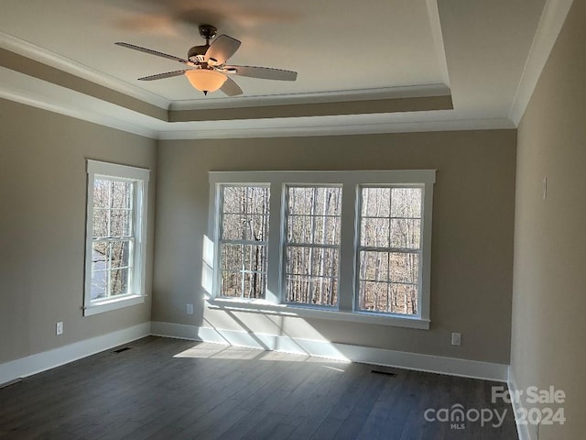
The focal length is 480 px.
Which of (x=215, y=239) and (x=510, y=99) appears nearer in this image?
(x=510, y=99)

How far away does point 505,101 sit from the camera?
3990mm

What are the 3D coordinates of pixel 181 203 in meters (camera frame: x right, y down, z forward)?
(-1.38, -0.21, 6.00)

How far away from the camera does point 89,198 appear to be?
5043mm

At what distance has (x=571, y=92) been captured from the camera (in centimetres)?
200

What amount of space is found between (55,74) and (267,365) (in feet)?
11.0

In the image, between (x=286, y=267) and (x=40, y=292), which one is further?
(x=286, y=267)

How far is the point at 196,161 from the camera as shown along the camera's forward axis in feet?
19.5

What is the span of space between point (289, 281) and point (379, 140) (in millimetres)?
1898

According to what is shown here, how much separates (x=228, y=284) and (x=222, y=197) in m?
1.07

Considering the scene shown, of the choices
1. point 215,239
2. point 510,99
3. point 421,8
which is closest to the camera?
point 421,8

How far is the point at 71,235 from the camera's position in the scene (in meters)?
4.88

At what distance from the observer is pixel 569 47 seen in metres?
2.05

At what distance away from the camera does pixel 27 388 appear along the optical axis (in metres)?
4.16

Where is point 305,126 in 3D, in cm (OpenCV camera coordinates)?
(14, -102, 532)

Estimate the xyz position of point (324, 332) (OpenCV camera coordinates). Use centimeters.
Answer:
(35, 124, 534)

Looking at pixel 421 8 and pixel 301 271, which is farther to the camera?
pixel 301 271

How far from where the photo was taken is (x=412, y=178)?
4.97 meters

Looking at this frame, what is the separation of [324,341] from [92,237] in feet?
9.00

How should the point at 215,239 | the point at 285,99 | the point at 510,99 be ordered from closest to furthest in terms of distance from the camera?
the point at 510,99 < the point at 285,99 < the point at 215,239

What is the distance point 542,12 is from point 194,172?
14.4 feet

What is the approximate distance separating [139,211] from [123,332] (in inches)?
56.6

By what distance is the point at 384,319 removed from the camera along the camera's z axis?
507cm
